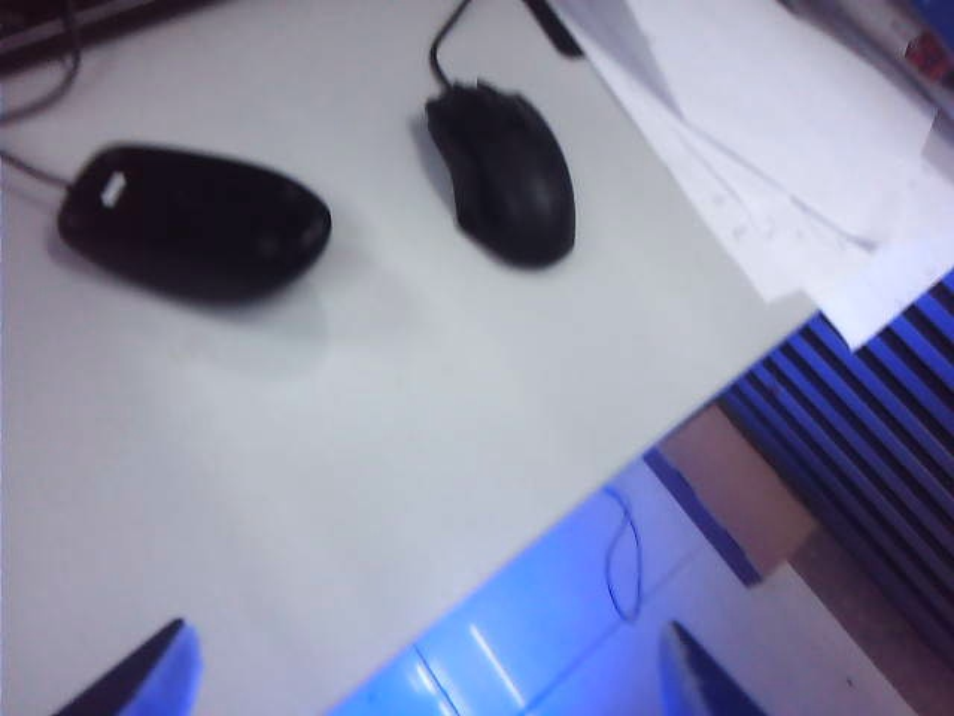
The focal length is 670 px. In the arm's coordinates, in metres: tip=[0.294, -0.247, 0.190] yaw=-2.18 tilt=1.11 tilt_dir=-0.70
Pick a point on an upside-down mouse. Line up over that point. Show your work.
Upside-down mouse: pixel (196, 223)
Spot straight below the gripper: below the picture
Error right in the picture ≈ -0.091 m
Error up in the picture ≈ 0.173 m
Picture right, in the arm's axes = (cos(yaw), sin(yaw)) = (cos(-2.18), sin(-2.18)) = (-0.572, -0.820)
Picture up, in the arm's axes = (-sin(yaw), cos(yaw)) = (0.820, -0.572)
Move = error right · picture right + error up · picture up = -0.091 · (-0.572, -0.820) + 0.173 · (0.820, -0.572) = (0.194, -0.024) m
Target = tip + move = (0.294, -0.247) + (0.194, -0.024) = (0.488, -0.271) m
Distance to move = √(0.194² + (-0.024)²) = 0.195 m
Lined up to begin with (within 0.02 m)? 0.195 ≥ 0.02, so no
